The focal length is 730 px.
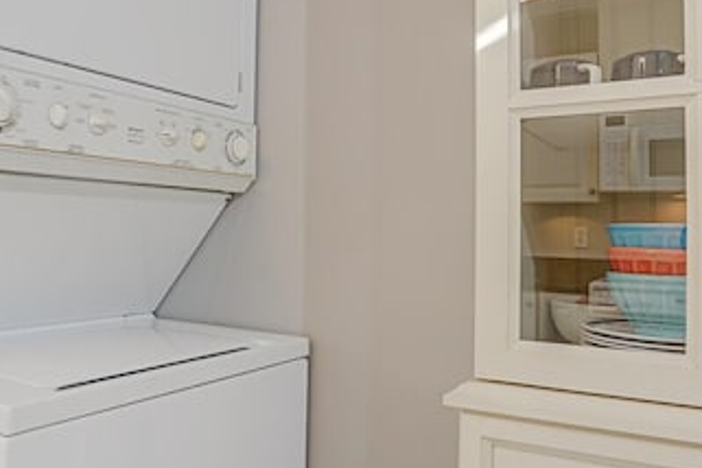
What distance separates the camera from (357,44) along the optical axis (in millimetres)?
1671

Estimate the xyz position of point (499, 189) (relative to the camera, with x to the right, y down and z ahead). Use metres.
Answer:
(0.21, -0.07, 1.12)

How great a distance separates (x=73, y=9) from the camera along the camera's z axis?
128 centimetres

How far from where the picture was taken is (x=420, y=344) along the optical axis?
1582 mm

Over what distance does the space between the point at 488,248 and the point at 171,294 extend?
1.07 metres

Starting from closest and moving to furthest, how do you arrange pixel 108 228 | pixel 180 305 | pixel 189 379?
pixel 189 379, pixel 108 228, pixel 180 305

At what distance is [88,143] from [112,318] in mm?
606

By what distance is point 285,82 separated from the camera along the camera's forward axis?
1.76 meters

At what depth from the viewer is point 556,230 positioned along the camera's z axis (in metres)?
1.14

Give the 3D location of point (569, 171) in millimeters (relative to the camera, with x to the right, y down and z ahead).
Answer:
(314, -90, 1127)

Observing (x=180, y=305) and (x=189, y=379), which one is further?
(x=180, y=305)

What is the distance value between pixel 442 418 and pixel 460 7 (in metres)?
0.85

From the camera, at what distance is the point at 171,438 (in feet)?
4.18

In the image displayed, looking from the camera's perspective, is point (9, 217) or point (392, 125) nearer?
point (9, 217)

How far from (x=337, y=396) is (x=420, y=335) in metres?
0.25

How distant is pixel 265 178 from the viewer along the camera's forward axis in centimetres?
179

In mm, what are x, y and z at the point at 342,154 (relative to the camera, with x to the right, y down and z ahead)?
(-26, -180, 1684)

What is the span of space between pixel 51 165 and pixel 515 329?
843 mm

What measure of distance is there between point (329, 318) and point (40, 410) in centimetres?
79

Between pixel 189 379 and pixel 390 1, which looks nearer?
pixel 189 379

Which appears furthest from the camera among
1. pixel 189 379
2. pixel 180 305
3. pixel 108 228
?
pixel 180 305

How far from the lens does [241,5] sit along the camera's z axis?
174cm

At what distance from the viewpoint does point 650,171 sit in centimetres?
108
